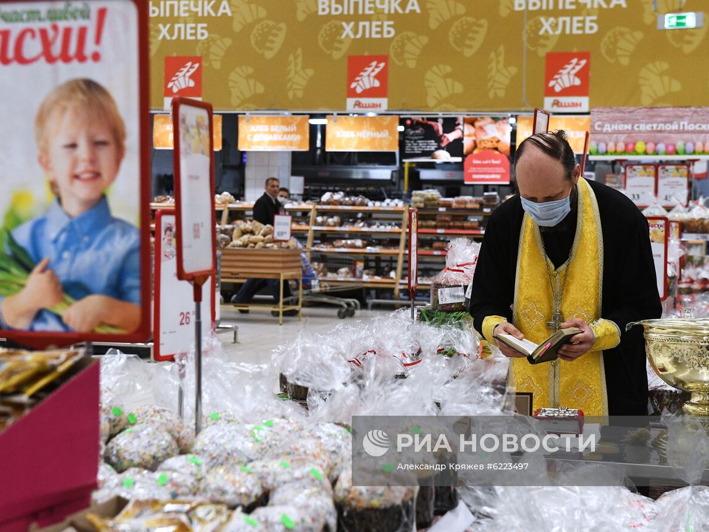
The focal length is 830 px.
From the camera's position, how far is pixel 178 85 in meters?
7.82

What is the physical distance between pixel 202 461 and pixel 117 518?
258mm

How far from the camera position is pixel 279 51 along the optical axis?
764cm

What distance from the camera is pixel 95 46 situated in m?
1.15

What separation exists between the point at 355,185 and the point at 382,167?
654 millimetres

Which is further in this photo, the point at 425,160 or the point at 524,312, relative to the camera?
the point at 425,160

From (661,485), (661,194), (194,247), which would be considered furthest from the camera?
(661,194)

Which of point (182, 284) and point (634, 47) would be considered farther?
point (634, 47)

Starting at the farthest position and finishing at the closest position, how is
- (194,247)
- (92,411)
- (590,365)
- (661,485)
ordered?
1. (590,365)
2. (661,485)
3. (194,247)
4. (92,411)

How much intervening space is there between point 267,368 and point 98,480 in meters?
1.07

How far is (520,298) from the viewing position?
2611 mm

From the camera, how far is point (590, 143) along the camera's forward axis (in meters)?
6.83

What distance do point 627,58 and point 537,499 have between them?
21.0 feet

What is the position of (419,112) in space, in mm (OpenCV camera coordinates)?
(608, -1436, 7768)

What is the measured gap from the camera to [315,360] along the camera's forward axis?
7.25ft

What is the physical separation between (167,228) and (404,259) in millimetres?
10465

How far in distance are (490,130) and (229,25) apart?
479 centimetres

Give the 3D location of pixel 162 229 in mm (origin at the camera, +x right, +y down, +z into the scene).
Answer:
(-505, -95, 2180)

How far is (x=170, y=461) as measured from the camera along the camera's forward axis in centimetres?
132

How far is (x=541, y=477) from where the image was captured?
161cm

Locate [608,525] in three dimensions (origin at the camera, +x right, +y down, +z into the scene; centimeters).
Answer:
(48, 49, 156)

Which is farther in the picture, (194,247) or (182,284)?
(182,284)

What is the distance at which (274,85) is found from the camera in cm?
773
